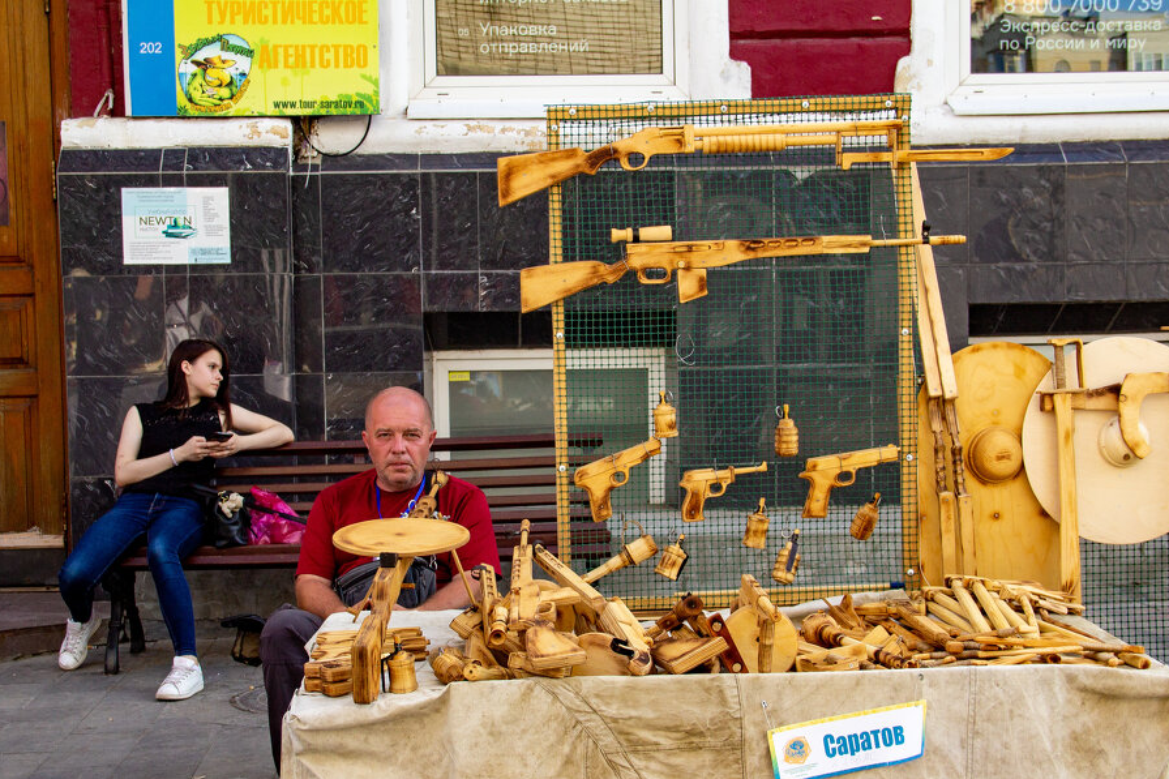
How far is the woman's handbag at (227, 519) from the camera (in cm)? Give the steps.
Opposite edges: (227, 490), (227, 548)
Actual size ≈ 26.2 cm
Size in pixels = 548 - 490 = 58 px
Focal length ≈ 1310 px
Depth = focal length * actual size / size in pixels = 1310 * 26.2 / 58 = 591.8 cm
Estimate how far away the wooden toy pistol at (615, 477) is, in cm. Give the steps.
Opposite edges: (576, 485), (662, 442)
Actual size ≈ 28.6 cm
Size in pixels = sqrt((662 - 576)^2 + (485 - 442)^2) = 96 px
Depth = focal length * actual size / size in pixels = 1310 * 28.6 / 96 = 390.3 cm
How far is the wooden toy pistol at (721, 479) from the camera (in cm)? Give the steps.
Opposite edges: (681, 479), (766, 470)
Actual size ≈ 26.0 cm
Size in pixels = sqrt((766 - 681)^2 + (479 - 470)^2) = 85 px
Depth = focal length * actual size / size in pixels = 1310 * 26.0 / 85 = 400.7 cm
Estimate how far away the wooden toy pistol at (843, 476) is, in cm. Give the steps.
Opposite edges: (798, 474), (897, 459)
Actual size ≈ 30.0 cm
Size in pixels = sqrt((897 - 798)^2 + (474 - 459)^2) = 100 px
Depth = focal length * actual size / size in pixels = 1310 * 30.0 / 100 = 393.0 cm
